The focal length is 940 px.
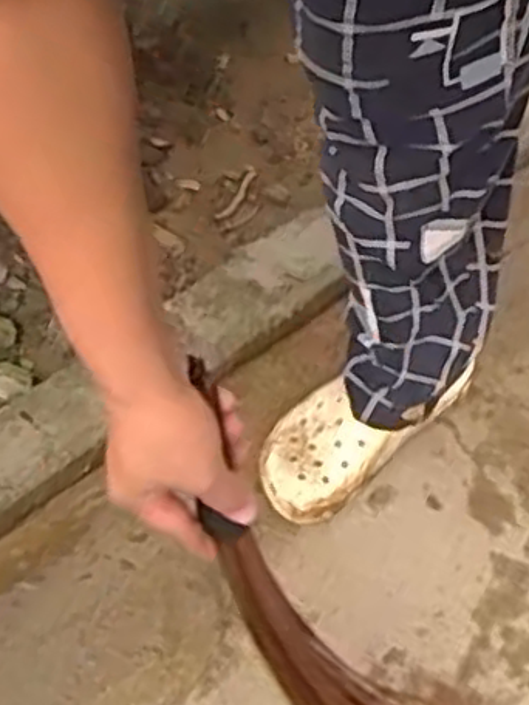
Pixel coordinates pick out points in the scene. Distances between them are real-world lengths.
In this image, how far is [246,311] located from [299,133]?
1.053ft

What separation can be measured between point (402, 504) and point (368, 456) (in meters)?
0.070

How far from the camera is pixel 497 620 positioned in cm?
90.6

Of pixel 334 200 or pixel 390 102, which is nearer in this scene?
pixel 390 102

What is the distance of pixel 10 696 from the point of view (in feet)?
2.835

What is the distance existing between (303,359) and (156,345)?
58.9 centimetres

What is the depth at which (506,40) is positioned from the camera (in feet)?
1.964

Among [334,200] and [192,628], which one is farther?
[192,628]

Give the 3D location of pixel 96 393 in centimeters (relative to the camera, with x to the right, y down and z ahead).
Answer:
(-17.1, 4.1, 95.9)

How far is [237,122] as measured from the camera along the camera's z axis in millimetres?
1210

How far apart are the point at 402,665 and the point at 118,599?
0.897 feet

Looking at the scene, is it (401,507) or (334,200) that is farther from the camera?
(401,507)

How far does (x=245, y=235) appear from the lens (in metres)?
1.129

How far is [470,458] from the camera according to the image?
0.998 metres

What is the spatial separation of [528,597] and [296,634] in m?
0.371

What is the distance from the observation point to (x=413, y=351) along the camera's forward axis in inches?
36.25

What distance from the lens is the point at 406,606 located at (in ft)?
2.995

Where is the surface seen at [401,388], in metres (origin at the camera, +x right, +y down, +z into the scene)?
(0.135, 0.035, 0.929)

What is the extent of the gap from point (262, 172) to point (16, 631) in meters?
0.611

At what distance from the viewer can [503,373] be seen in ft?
3.429

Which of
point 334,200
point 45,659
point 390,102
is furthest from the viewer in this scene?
point 45,659

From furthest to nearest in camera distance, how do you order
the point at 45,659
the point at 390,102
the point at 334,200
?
the point at 45,659
the point at 334,200
the point at 390,102

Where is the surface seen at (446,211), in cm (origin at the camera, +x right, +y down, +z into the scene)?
(14.7, -11.5, 75.3)
